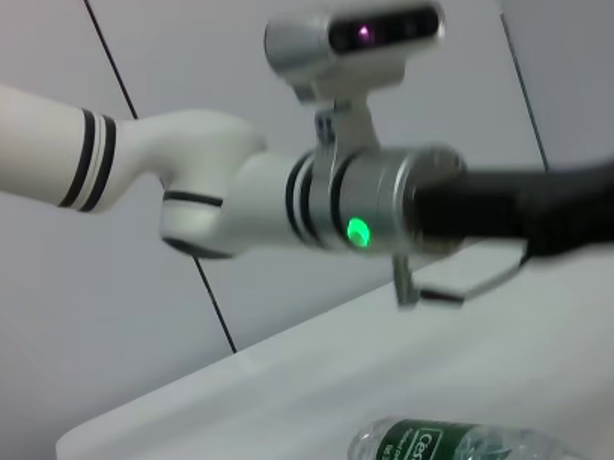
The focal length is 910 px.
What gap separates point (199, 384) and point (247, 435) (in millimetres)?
172

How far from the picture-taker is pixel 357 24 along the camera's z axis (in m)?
0.458

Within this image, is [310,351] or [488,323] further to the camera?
[310,351]

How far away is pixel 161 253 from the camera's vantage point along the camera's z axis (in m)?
0.935

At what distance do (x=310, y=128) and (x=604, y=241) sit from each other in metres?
0.563

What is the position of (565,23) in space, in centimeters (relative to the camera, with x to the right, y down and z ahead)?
(25.1, -20.1, 88.7)

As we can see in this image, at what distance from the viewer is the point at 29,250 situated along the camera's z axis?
897 millimetres

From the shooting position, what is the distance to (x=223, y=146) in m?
0.583

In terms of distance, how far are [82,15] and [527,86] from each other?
47.0 centimetres

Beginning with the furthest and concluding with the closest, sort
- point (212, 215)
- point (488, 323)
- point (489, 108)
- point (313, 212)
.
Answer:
point (489, 108) > point (488, 323) > point (212, 215) > point (313, 212)

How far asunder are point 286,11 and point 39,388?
1.472 ft

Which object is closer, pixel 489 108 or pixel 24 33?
pixel 24 33

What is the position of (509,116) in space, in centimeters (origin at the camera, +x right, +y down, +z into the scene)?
(22.5, -12.7, 101.0)

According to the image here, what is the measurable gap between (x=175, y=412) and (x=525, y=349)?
1.108ft

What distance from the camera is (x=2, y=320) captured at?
2.938 ft

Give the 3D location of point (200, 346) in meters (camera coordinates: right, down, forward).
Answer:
(-0.111, 0.122, 0.959)

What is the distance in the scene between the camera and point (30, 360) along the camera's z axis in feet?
2.985

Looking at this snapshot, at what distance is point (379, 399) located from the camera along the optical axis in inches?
28.04

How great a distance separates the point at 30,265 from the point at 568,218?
620 mm

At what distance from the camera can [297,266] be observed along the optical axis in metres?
0.973

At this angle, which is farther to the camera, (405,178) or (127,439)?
(127,439)

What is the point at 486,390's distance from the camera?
659 millimetres

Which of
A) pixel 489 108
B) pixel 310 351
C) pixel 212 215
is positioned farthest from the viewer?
pixel 489 108
